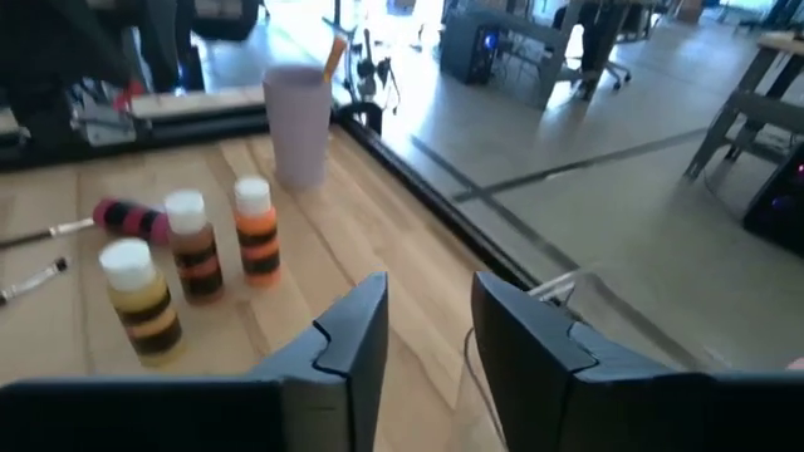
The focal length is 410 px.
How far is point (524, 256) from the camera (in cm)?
177.5
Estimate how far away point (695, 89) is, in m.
3.914
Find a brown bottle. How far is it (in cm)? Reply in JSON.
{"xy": [191, 232], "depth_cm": 30.8}
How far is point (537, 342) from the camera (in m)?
0.073
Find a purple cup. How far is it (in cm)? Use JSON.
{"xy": [297, 92], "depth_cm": 43.0}
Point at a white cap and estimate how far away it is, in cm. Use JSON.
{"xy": [127, 264], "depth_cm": 24.9}
